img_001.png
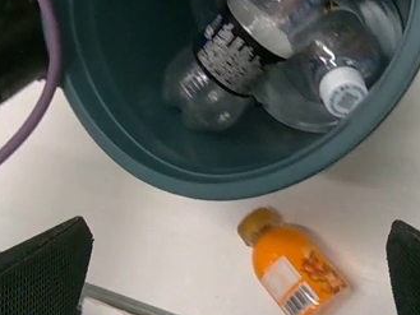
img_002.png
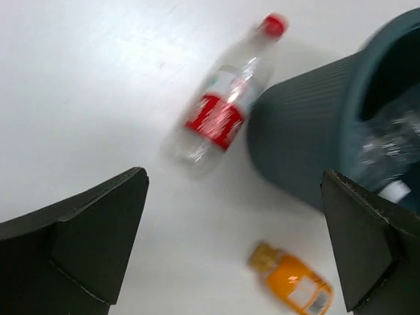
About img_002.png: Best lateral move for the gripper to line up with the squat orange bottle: right.
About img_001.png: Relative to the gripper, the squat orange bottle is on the right.
